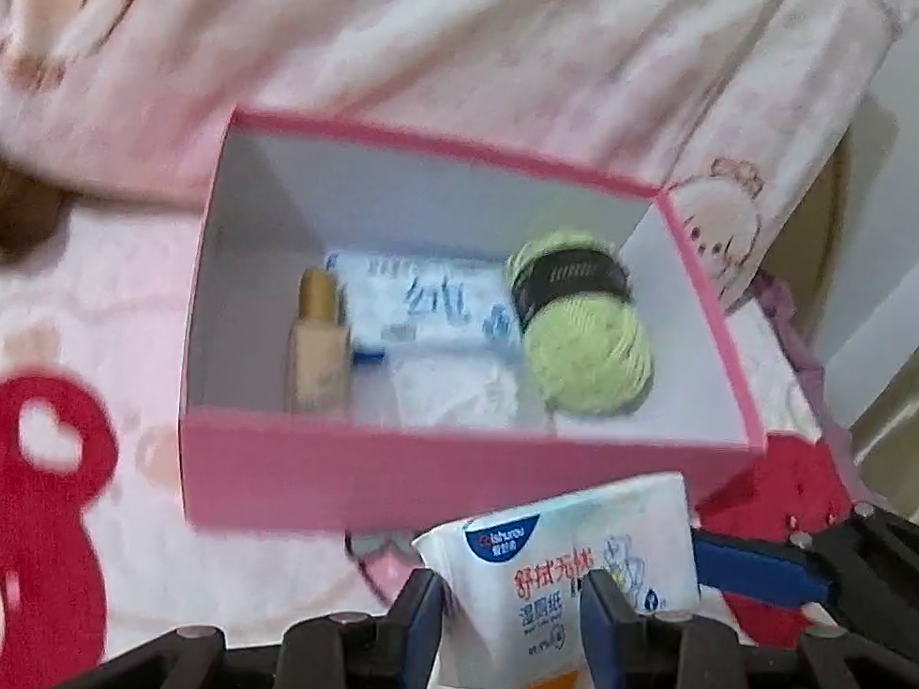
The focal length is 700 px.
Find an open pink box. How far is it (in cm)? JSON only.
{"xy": [274, 482], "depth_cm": 28.5}
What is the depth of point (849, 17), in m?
0.41
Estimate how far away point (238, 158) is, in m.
0.36
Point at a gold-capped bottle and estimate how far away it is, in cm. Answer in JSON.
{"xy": [320, 344], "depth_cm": 36.1}
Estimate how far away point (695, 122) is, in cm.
44.4
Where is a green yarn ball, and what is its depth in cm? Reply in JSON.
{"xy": [590, 335], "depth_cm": 39.9}
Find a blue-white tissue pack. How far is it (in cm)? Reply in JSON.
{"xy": [425, 303], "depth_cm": 42.5}
